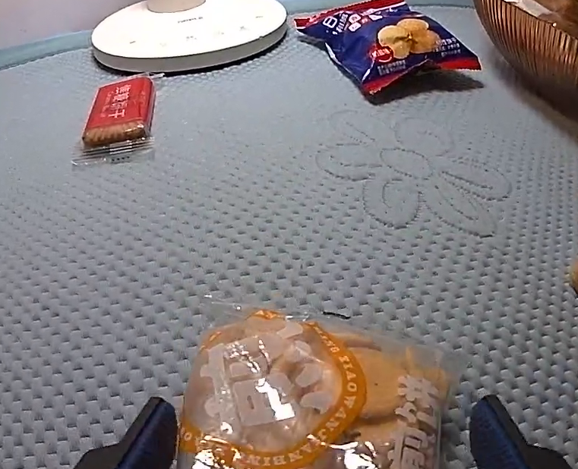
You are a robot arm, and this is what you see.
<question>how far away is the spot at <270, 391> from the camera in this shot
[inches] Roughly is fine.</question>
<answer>4 inches.</answer>
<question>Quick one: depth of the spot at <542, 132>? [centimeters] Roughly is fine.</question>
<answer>26 centimeters.</answer>
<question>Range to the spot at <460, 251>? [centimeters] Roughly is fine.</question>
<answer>19 centimeters.</answer>
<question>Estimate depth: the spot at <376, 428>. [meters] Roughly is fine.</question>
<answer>0.10 meters.</answer>
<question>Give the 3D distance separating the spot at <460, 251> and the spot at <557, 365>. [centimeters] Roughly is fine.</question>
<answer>6 centimeters.</answer>
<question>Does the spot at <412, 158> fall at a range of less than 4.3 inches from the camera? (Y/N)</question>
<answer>N.</answer>
